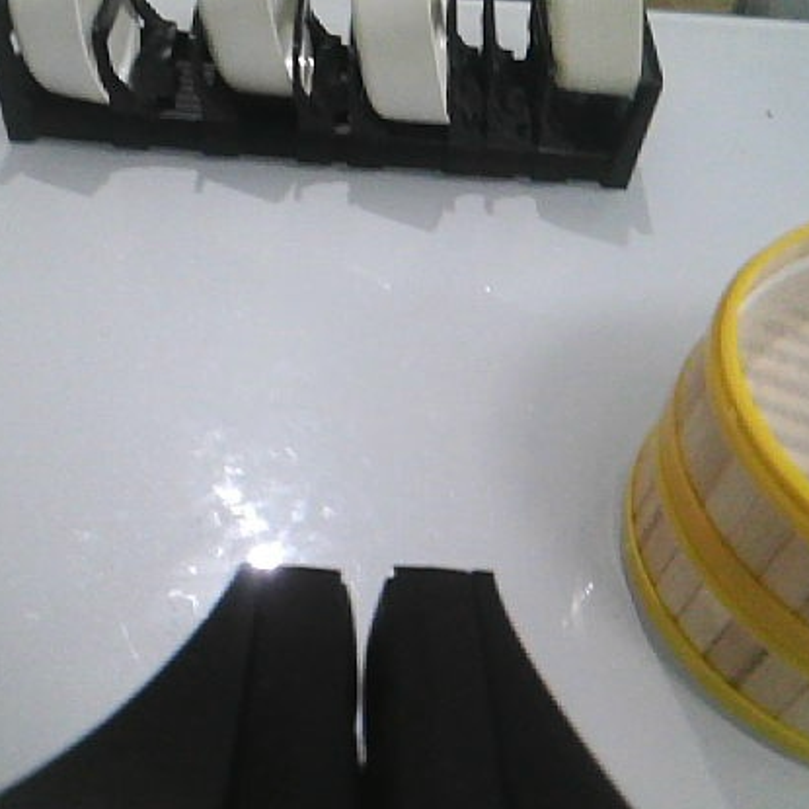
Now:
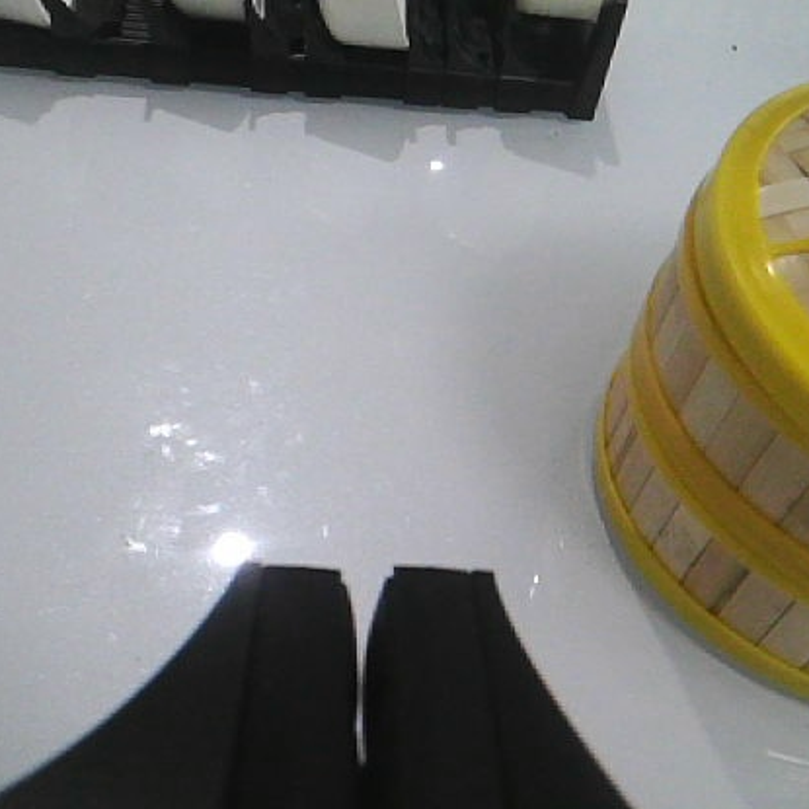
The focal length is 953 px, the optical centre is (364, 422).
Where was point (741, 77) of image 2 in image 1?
[770, 142]
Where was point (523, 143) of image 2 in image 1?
[558, 212]
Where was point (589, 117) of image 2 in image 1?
[624, 186]
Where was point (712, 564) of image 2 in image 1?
[734, 643]
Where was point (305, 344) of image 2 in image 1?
[348, 413]
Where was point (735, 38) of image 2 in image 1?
[765, 102]
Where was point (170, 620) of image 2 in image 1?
hidden
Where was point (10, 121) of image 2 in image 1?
[72, 193]
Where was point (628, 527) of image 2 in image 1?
[655, 600]
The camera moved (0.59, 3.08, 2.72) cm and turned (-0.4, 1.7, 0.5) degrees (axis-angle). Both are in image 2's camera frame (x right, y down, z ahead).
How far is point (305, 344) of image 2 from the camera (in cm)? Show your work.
In image 1: (348, 413)
Lens distortion: small
With the camera's turn undone = (348, 413) rotated by (0.4, -1.7, -0.5) degrees = (320, 407)
Parallax in y = 407 - 344 = 63 px
Pixels from centre = 407 - 422 = -15 px
Depth = (focal length * move down - pixels from centre * move ahead) / parallax = (953 * 3.08 - (-15) * 2.72) / 63 = (2935.24 - (-40.8)) / 63 = 2976.04 / 63 = 47.2 cm
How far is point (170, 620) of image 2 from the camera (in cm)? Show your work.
In image 1: hidden, so can't triangulate
Estimated depth: about 37.5 cm
